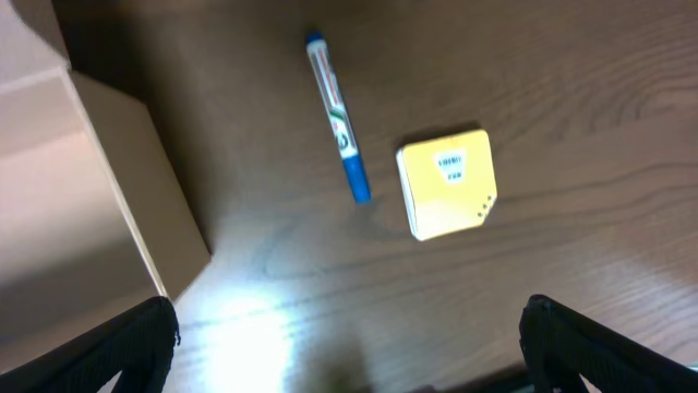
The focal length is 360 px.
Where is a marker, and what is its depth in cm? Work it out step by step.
Position in the image: (316, 45)
Opposite edges: (312, 32), (363, 202)
Apparent size = √((363 − 312)² + (202 − 32)²) = 177 px
Real size ≈ 14.0 cm
Depth = focal length × real size / apparent size = 360 × 14.0 / 177 = 28.5 cm
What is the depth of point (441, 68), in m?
0.307
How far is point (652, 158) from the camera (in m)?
0.350
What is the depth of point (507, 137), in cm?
32.2
